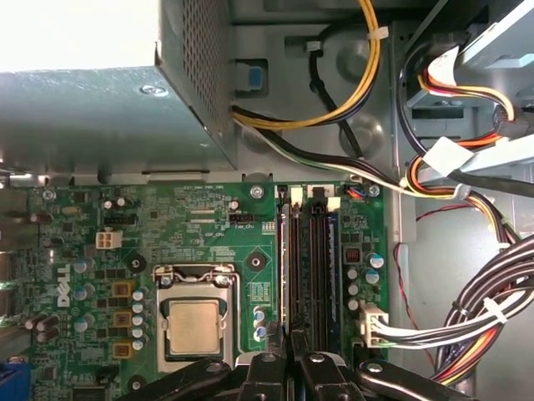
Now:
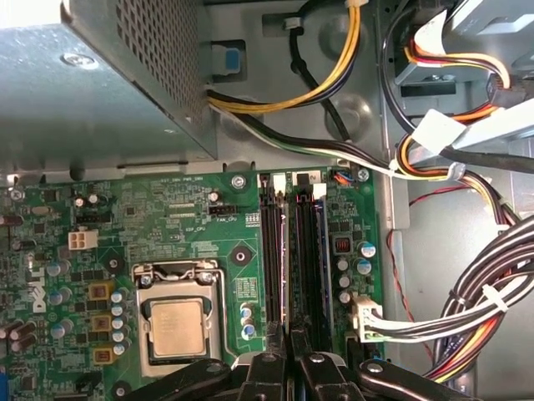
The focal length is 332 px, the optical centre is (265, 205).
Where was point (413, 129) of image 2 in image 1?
[424, 152]
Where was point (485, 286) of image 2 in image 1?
[486, 299]
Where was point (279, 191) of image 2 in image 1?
[296, 203]
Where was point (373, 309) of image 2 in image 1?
[380, 316]
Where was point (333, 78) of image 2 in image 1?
[352, 101]
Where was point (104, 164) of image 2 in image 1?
[130, 170]
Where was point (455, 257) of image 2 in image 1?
[459, 271]
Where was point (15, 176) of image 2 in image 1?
[46, 177]
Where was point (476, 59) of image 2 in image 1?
[484, 92]
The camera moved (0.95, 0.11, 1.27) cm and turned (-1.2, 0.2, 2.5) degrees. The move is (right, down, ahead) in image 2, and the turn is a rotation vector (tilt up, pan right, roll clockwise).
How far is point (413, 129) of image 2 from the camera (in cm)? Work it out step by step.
Same point in image 1: (424, 152)
Lens distortion: small
With the camera's turn undone = (424, 152) rotated by (1.2, -0.2, -2.5) degrees = (421, 138)
Disparity in y = 138 - 129 = 9 px, too small to triangulate
Depth ≈ 13.4 cm
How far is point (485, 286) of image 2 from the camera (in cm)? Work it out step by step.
Same point in image 1: (486, 299)
Lens distortion: small
With the camera's turn undone = (486, 299) rotated by (1.2, -0.2, -2.5) degrees = (487, 282)
Disparity in y = 282 - 286 = -4 px, too small to triangulate
Depth ≈ 14.0 cm
